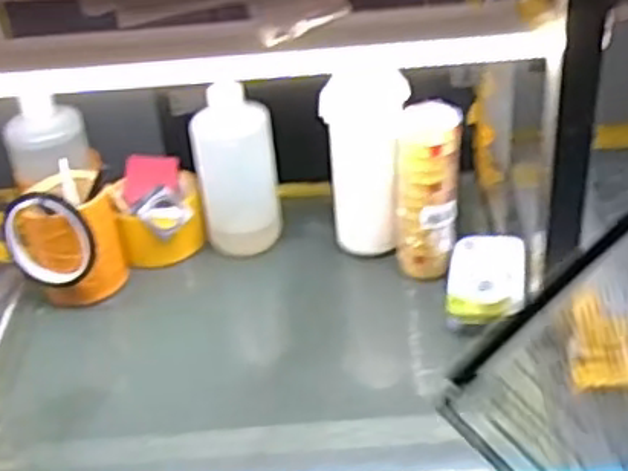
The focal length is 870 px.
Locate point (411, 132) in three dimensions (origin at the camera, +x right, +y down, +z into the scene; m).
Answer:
(0.083, -0.087, 0.740)

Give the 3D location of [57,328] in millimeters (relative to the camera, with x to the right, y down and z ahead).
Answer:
(-228, 82, 771)

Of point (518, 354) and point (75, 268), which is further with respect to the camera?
point (75, 268)

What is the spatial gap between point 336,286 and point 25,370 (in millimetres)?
311

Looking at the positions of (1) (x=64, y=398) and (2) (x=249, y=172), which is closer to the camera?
(1) (x=64, y=398)

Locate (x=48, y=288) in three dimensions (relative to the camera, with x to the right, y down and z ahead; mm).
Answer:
(-244, 48, 795)

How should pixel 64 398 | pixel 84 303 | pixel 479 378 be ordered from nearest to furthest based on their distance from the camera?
pixel 479 378 < pixel 64 398 < pixel 84 303

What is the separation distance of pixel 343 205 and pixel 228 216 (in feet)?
0.362

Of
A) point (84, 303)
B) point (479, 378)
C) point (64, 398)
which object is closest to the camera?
point (479, 378)

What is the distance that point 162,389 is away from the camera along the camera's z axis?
720 millimetres

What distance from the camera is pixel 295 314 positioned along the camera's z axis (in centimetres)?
87.6

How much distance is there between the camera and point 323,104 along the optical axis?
774 millimetres

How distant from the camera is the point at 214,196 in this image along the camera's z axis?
82.6cm

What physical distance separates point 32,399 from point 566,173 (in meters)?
0.452

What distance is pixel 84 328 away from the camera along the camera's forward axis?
77.7cm

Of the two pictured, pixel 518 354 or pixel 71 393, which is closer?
pixel 518 354

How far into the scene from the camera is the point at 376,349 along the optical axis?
34.50 inches

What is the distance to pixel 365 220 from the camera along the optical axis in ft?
2.657

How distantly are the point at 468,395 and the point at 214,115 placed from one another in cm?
50.5

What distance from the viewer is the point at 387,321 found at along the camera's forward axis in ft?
2.867

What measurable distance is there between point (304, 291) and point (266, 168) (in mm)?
136

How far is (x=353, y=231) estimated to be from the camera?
2.708ft
